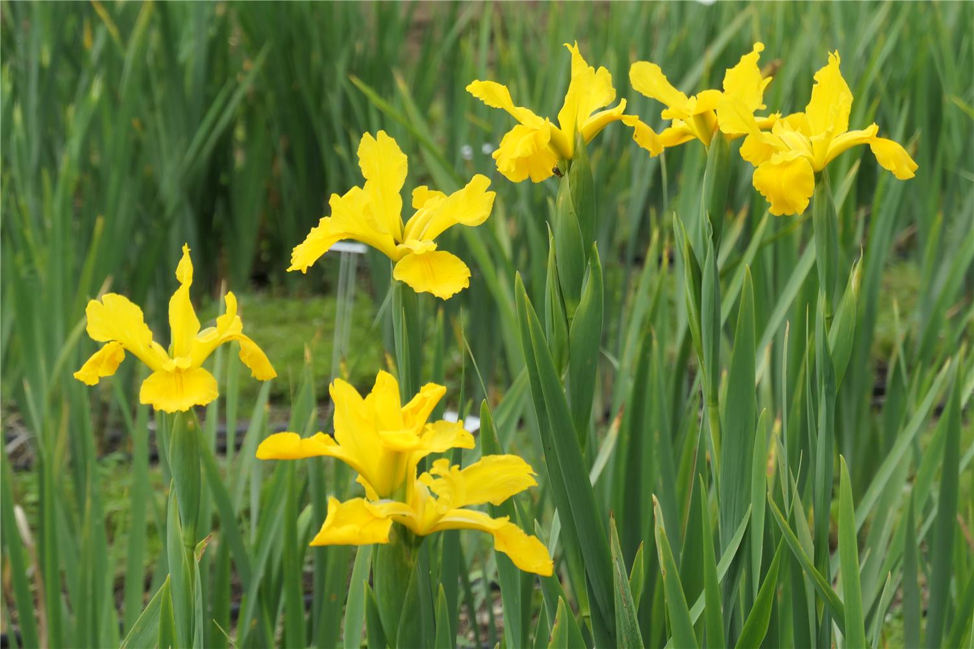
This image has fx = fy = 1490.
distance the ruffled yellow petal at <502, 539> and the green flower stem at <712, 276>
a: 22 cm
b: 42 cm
a
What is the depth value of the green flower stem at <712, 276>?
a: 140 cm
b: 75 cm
b
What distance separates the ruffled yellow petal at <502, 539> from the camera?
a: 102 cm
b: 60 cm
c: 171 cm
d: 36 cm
b
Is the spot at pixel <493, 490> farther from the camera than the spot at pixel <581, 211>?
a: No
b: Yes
a
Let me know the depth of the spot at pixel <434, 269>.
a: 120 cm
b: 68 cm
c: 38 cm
b
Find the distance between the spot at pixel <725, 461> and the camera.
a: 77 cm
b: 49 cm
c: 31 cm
a
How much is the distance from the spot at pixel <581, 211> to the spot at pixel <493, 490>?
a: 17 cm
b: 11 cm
a
